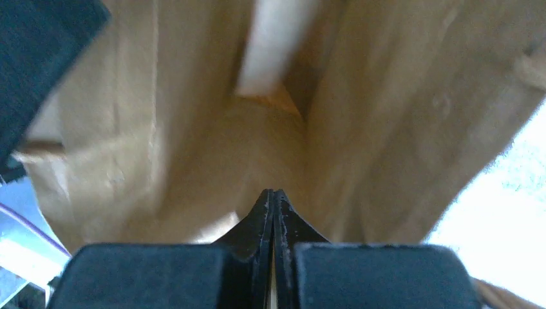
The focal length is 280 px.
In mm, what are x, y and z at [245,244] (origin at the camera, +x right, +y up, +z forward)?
(-8, -24, 75)

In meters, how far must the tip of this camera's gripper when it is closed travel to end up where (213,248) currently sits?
0.12

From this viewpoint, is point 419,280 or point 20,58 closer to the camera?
point 419,280

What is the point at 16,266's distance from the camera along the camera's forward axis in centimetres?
70.6

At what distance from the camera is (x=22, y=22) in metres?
0.06

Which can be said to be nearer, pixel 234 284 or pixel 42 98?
pixel 234 284

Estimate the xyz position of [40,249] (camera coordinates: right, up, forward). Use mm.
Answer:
(-556, -217, 652)

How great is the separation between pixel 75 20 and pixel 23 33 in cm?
1.2

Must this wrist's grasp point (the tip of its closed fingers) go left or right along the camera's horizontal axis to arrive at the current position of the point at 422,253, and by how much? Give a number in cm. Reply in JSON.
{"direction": "right", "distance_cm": 1.8}

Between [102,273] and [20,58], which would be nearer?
[102,273]

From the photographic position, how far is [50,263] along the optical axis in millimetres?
669

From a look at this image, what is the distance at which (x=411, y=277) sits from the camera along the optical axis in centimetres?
3.1

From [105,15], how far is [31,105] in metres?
0.03

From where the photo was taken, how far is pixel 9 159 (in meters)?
0.07

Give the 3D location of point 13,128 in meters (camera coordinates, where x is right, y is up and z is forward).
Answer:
(-0.066, 0.007, 0.069)

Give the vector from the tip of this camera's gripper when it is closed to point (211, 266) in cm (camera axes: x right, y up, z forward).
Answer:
(-0.7, 0.6, -11.7)

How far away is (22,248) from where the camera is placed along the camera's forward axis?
0.67m

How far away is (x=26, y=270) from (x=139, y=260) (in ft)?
3.13

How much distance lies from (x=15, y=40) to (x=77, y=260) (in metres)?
0.06

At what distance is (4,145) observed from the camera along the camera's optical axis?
69 mm

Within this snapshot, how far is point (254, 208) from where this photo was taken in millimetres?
111

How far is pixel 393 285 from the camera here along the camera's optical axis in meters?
0.03

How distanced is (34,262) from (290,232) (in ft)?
2.89
